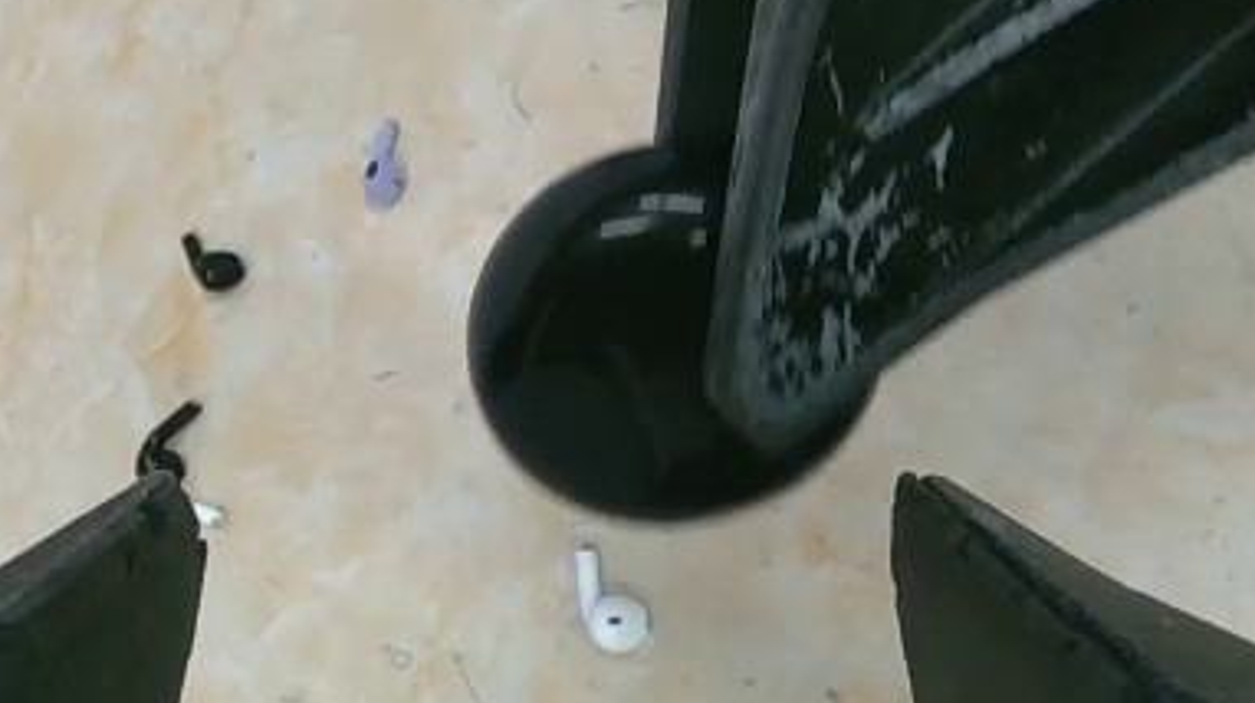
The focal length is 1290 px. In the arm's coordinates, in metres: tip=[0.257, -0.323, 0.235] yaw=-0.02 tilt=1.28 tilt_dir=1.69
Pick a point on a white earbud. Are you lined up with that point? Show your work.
White earbud: pixel (622, 622)
Going straight down, the gripper lands at: (560, 519)
Gap right in the image ≈ -0.071 m (as if seen from straight overhead; perspective puts the point's pixel right of the landing spot)
Gap up in the image ≈ 0.025 m (as if seen from straight overhead; perspective puts the point's pixel below the landing spot)
Image right, in the arm's axes = (cos(yaw), sin(yaw)) = (cos(-0.02), sin(-0.02)) = (1.000, -0.020)
Image up, in the arm's axes = (-sin(yaw), cos(yaw)) = (0.020, 1.000)
Move = gap right · image right + gap up · image up = -0.071 · (1.000, -0.020) + 0.025 · (0.020, 1.000) = (-0.070, 0.026) m
New position = tip + move = (0.257, -0.323) + (-0.070, 0.026) = (0.187, -0.297) m
Distance to move = √((-0.070)² + 0.026²) = 0.075 m
Lined up (within 0.02 m)? 0.075 ≥ 0.02, so no
